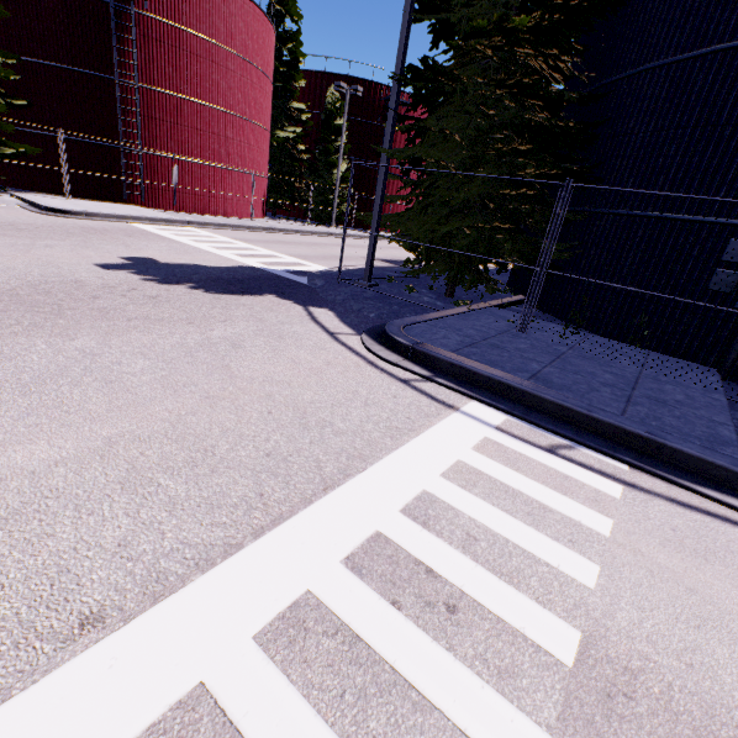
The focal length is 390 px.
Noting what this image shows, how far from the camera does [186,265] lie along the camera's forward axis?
10.7 m

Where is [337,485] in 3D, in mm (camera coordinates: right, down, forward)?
(-268, 994, 3363)

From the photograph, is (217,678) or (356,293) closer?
(217,678)

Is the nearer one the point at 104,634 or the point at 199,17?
the point at 104,634

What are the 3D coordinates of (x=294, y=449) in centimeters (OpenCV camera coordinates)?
(-71, 77, 374)

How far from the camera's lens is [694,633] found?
2.56 metres

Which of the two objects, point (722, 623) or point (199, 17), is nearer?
point (722, 623)

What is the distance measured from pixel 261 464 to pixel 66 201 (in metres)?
21.3

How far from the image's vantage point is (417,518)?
3143 mm

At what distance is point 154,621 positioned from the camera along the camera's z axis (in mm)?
2116

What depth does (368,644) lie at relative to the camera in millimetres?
2174

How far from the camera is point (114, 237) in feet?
42.6

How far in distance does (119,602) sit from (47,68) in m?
27.8

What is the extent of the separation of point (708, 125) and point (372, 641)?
1109 centimetres

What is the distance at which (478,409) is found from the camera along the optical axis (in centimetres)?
521

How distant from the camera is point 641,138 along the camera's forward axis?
923 centimetres

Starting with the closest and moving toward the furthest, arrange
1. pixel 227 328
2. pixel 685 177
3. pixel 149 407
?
pixel 149 407
pixel 227 328
pixel 685 177

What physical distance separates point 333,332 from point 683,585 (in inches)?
227

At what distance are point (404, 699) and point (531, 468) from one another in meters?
2.68

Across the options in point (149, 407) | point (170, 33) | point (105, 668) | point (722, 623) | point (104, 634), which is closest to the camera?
point (105, 668)

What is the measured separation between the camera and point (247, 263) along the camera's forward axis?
1245 centimetres

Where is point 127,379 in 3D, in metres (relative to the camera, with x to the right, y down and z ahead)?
(-2.73, 0.12, 4.49)

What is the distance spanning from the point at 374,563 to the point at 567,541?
164 centimetres
